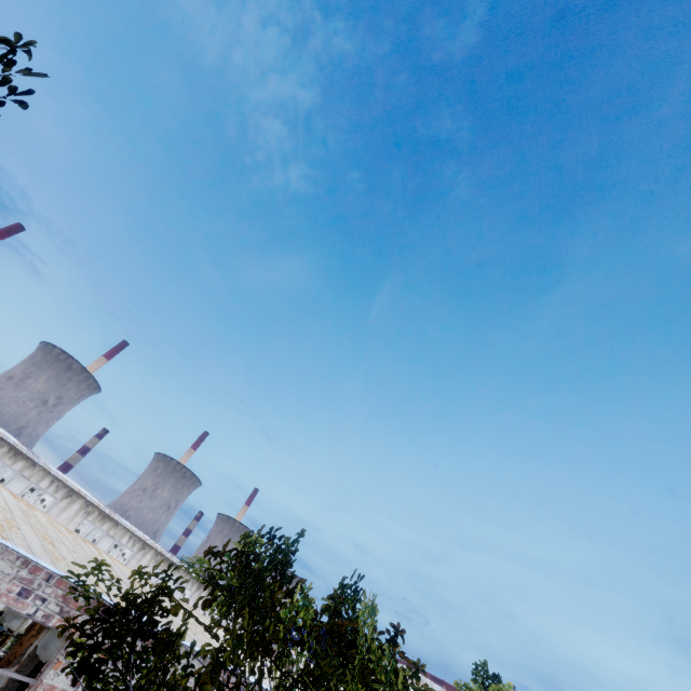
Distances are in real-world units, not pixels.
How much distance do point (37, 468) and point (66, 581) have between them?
75.6 ft

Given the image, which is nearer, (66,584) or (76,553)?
(66,584)

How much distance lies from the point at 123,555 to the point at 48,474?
25472 millimetres

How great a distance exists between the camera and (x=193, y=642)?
529 centimetres

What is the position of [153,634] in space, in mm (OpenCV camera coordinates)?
(-2637, 3974, 4754)

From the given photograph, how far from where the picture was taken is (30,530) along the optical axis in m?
8.52

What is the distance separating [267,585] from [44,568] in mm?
4576

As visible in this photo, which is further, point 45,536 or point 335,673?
point 45,536

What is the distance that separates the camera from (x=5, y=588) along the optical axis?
21.6ft

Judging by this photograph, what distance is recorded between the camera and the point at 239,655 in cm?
628

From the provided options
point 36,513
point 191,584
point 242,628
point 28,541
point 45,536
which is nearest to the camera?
point 242,628

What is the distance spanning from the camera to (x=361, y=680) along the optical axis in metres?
5.29

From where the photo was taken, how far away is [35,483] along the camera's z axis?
24.0 m

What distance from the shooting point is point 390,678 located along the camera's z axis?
208 inches

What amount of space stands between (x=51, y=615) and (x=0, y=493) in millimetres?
4694

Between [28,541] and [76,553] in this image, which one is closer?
[28,541]

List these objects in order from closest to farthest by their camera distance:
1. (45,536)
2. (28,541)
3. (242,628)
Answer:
1. (242,628)
2. (28,541)
3. (45,536)

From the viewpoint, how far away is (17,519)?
857 cm

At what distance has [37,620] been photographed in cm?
703

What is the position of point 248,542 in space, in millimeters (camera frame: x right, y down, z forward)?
(-2038, 4155, 7285)

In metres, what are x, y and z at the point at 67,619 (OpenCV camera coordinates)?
(-4.11, 4.04, 5.11)

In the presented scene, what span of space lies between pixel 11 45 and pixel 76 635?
1039cm

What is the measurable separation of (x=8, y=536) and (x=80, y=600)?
2087 millimetres
